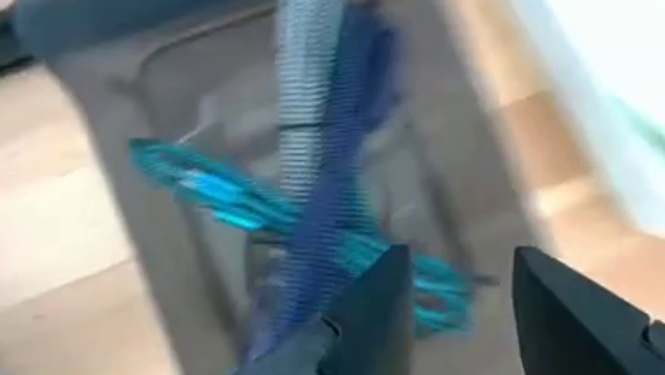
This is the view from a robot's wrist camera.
**How far away from the viewer does the point at (610, 181) sit in cm? Return JSON.**
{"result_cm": 26.5}

**Which is further off, the point at (134, 50) or the point at (169, 174)? Return JSON.**
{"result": "point at (134, 50)"}

**Which one is more in the foreground, the point at (59, 291) or the point at (43, 0)? Return JSON.**
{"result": "point at (43, 0)"}

**Depth reading at the point at (420, 351) in cm? Return JSON.**
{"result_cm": 25.9}

**how far between the point at (420, 351) and the point at (169, 174)
In cm, please. Return JSON.**
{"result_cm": 13.7}

**Find the distance between the point at (476, 81) and the camera. In cm, please. Return JSON.**
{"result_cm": 26.7}

**How far do you reckon the point at (134, 50) is from the point at (43, 0) in cm? Return JSON.**
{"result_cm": 5.8}

